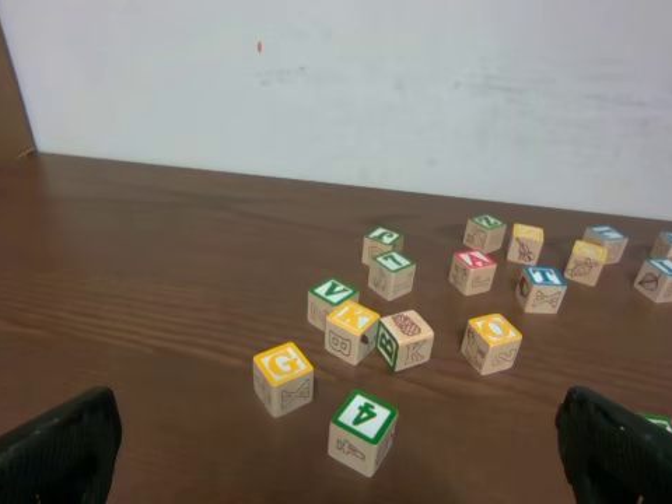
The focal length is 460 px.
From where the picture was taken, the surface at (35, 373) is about 0.314 metres away.
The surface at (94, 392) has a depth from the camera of 0.090 metres.
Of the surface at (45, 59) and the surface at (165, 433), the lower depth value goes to the surface at (165, 433).
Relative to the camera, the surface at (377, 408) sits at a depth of 0.267 metres.
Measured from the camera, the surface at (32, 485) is 0.072 metres away.
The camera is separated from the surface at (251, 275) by 0.430 metres.
